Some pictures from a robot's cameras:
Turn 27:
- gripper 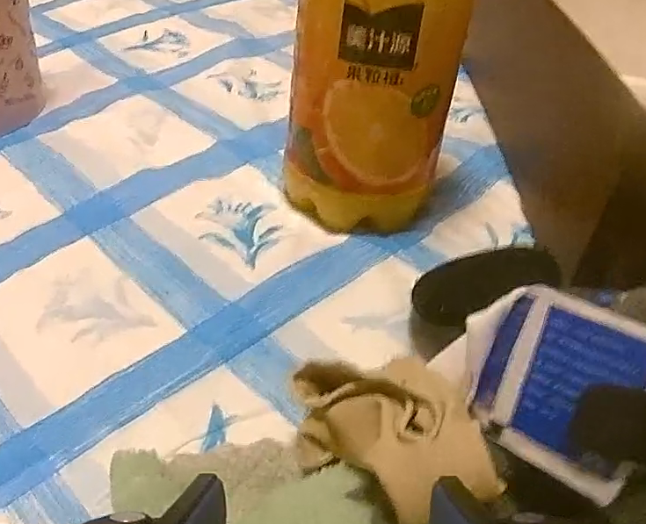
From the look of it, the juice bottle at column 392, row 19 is 11.0 in from the camera.
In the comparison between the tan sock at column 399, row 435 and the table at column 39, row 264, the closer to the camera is the tan sock.
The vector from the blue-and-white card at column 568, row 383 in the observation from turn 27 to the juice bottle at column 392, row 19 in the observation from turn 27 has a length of 7.1 in.
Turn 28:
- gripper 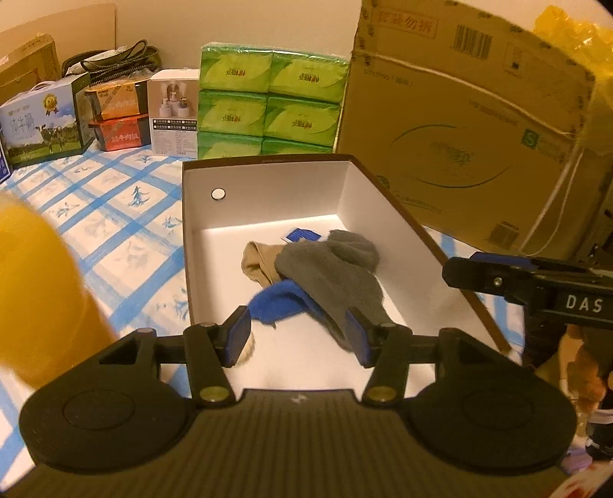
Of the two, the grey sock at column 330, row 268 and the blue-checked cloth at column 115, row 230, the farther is the blue-checked cloth.
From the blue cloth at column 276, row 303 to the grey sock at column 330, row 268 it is 2.9 in.
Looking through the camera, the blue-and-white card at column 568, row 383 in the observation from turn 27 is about 7.0 in away.
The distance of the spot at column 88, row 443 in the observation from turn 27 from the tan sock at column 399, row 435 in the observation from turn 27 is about 4.9 in.
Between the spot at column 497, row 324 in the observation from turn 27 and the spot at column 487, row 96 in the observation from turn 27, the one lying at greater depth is the spot at column 487, row 96 in the observation from turn 27.
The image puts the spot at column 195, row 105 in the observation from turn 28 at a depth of 19.5 in.
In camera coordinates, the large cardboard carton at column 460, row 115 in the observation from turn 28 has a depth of 13.9 in.
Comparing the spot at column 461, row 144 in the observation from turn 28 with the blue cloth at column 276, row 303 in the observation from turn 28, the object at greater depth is the spot at column 461, row 144 in the observation from turn 28.
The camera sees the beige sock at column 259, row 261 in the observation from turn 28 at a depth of 14.0 in.
